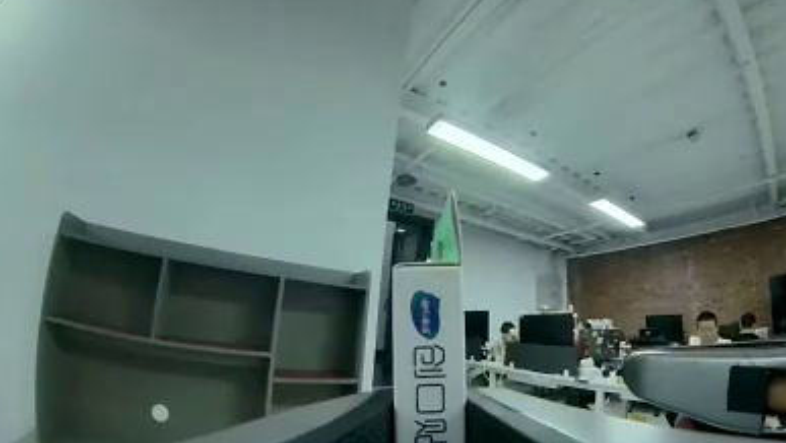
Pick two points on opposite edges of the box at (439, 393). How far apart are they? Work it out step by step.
Physical span ≈ 2.5 cm
Opposite edges: (392, 393), (466, 393)
Span in the image = 466 - 392 = 74 px
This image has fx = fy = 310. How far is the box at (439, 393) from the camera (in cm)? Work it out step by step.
Distance from the camera = focal length * physical span / span in the image = 310 * 2.5 / 74 = 10.5 cm
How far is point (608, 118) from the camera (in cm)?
224.6
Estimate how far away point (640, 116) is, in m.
2.135
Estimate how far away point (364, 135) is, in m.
1.125
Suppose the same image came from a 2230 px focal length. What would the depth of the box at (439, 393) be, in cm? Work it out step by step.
Distance from the camera = focal length * physical span / span in the image = 2230 * 2.5 / 74 = 75.3 cm
